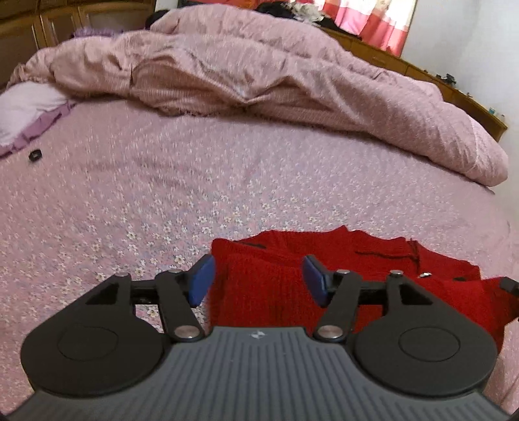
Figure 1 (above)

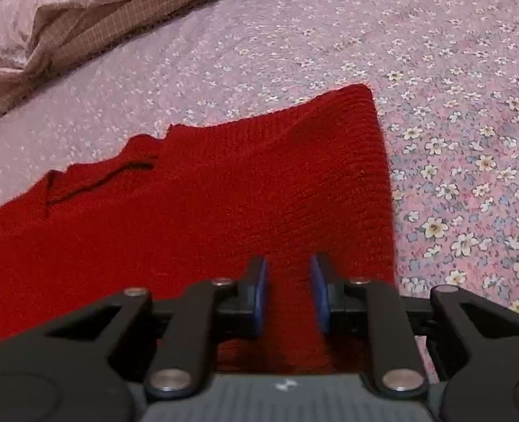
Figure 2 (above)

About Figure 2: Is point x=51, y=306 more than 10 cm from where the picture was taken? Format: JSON {"value": true}
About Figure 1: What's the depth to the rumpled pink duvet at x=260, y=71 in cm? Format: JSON {"value_cm": 54.8}
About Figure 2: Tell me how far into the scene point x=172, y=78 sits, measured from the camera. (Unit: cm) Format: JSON {"value_cm": 40.8}
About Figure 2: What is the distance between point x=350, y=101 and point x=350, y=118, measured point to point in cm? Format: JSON {"value_cm": 1.4}
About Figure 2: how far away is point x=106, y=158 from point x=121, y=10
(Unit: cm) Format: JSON {"value_cm": 34.2}
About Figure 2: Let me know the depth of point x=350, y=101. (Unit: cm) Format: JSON {"value_cm": 21.4}
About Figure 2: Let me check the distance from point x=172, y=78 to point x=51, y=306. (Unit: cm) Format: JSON {"value_cm": 29.1}
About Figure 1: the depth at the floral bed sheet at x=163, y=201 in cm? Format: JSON {"value_cm": 32.2}
